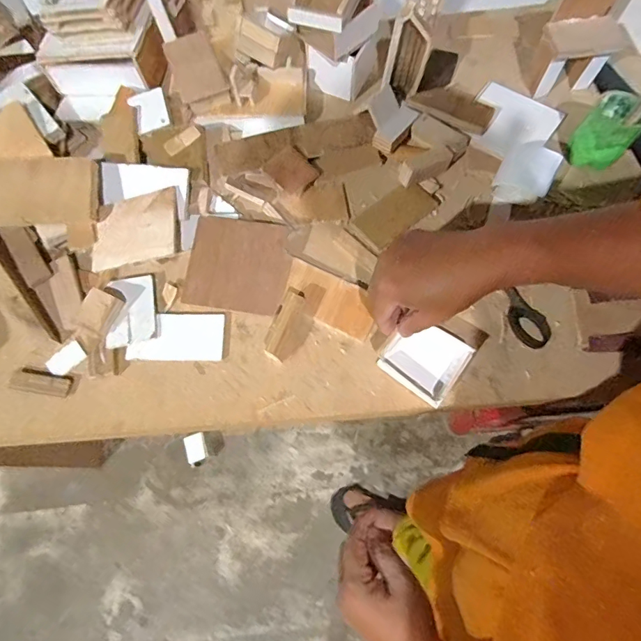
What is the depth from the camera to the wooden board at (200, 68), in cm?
51.8
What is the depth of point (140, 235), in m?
0.468
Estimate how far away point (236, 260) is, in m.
0.470
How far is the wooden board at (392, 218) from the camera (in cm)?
50.1
